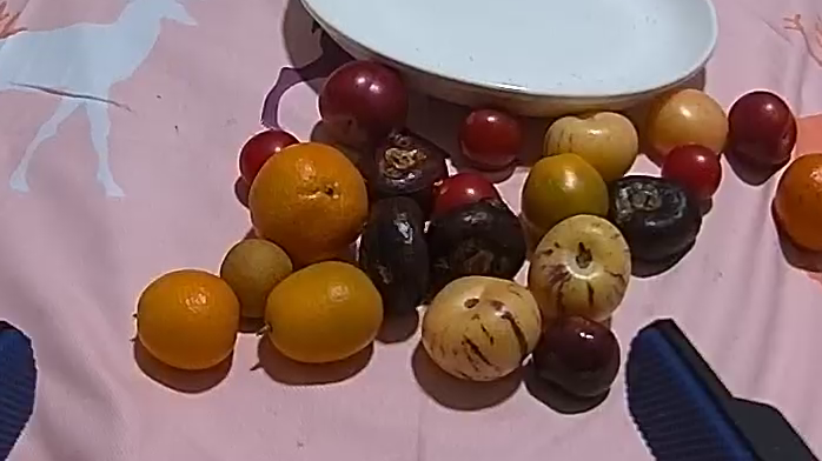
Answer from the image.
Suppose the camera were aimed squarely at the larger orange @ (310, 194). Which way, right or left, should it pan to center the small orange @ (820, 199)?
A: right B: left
A: right
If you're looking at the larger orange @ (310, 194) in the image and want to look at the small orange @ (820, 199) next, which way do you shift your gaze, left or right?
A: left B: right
B: right
